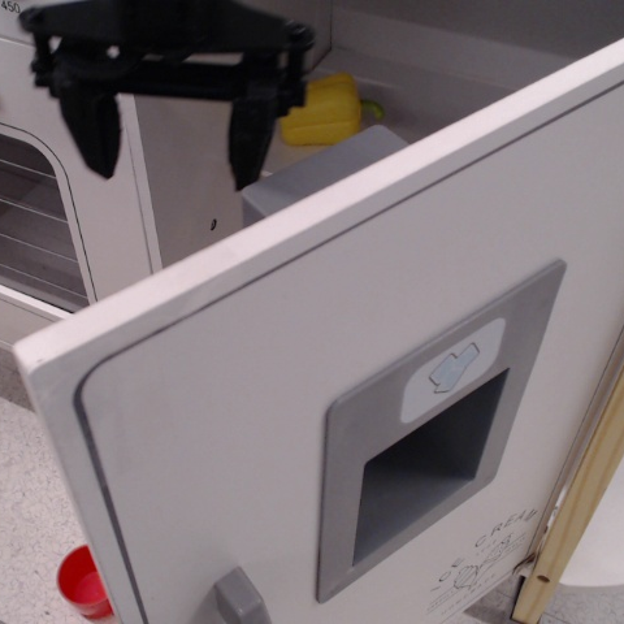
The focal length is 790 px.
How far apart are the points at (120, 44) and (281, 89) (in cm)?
5.9
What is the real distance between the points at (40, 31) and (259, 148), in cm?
8.8
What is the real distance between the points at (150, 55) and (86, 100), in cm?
3.3
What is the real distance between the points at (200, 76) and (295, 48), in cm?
3.8
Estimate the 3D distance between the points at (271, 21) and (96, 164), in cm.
8.9
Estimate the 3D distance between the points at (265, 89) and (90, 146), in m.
0.074
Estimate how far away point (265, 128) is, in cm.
29.1
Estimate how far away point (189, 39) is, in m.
0.266
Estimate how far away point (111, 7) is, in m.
0.280
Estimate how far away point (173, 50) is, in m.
0.268
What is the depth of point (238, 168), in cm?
31.1
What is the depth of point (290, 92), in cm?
28.9
